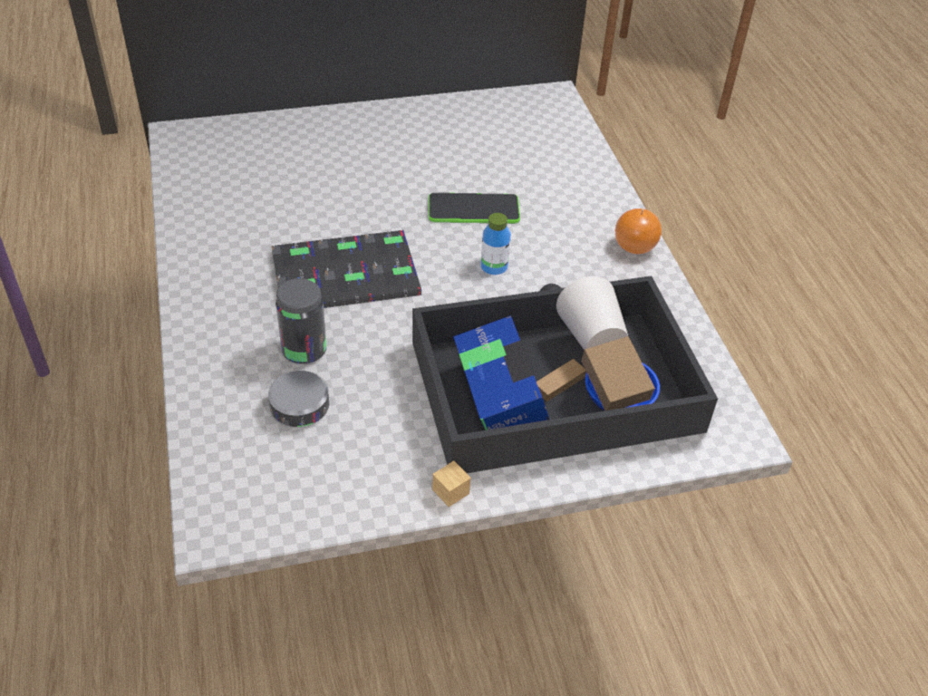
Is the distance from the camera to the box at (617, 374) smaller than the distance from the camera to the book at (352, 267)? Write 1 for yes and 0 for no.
1
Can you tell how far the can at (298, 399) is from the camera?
4.8 feet.
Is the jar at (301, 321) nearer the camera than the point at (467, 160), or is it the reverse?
The jar at (301, 321).
